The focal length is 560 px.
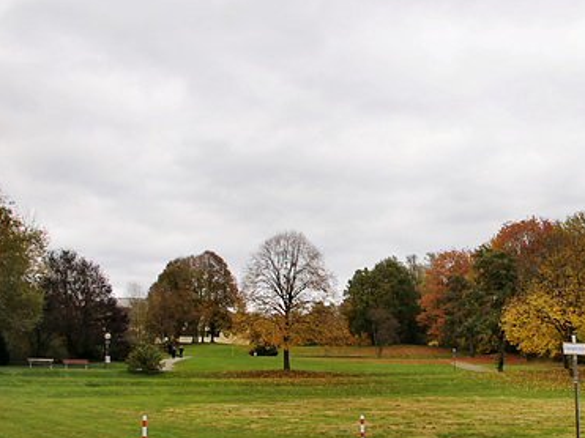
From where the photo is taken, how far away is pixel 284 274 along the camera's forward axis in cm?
4457

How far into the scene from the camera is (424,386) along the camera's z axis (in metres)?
34.0

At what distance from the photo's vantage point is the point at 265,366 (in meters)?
52.2

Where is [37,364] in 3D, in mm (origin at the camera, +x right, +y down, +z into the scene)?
(-21644, 12716, 51175)

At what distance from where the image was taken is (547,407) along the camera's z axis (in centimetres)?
2235

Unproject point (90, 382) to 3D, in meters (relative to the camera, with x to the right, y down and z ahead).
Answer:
(-11.95, 9.91, 35.21)

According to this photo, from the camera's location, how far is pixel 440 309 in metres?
73.8

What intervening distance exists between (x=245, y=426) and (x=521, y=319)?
99.1ft

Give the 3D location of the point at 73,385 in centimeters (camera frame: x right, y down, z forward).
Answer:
(-1233, 960, 3358)

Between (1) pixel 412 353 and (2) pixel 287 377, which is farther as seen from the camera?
(1) pixel 412 353

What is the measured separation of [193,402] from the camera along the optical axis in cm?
2625

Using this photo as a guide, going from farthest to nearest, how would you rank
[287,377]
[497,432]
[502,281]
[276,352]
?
[276,352]
[502,281]
[287,377]
[497,432]

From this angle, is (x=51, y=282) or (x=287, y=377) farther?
(x=51, y=282)

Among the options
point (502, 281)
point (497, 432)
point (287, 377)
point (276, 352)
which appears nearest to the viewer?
point (497, 432)

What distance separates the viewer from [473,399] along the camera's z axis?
26527 millimetres

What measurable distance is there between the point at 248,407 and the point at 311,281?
21052mm

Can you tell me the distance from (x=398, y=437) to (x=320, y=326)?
27.4m

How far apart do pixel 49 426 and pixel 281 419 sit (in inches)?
280

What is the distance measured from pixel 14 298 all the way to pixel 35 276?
5.35 meters

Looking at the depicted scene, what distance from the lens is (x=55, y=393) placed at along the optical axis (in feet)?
96.3

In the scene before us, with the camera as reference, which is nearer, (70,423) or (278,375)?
(70,423)

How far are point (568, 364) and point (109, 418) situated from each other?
38259mm

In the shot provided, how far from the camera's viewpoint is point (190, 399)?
1090 inches
